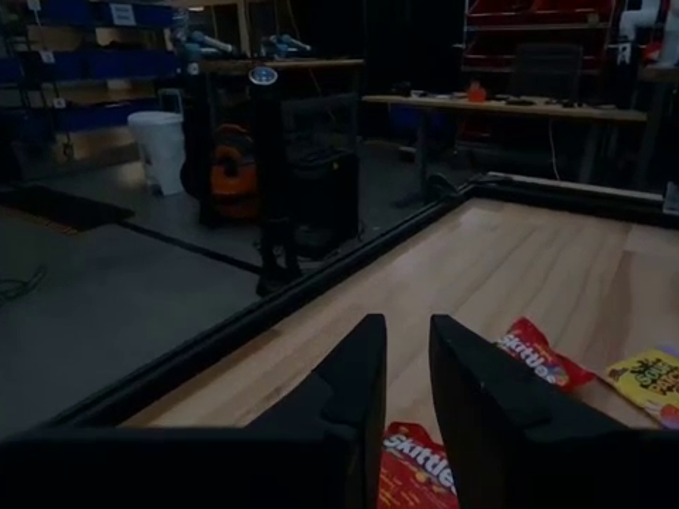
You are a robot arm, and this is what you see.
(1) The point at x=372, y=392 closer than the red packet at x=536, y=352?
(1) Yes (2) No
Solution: 1
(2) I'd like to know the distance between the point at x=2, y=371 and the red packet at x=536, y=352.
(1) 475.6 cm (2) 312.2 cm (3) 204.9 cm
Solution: 3
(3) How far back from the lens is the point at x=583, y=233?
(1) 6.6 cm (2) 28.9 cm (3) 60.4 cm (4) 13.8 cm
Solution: 3
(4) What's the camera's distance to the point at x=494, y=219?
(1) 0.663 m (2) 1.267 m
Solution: 1
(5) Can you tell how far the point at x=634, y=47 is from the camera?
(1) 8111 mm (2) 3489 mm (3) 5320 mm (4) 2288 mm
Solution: 4
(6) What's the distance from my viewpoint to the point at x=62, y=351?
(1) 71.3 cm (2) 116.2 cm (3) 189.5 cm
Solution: 3
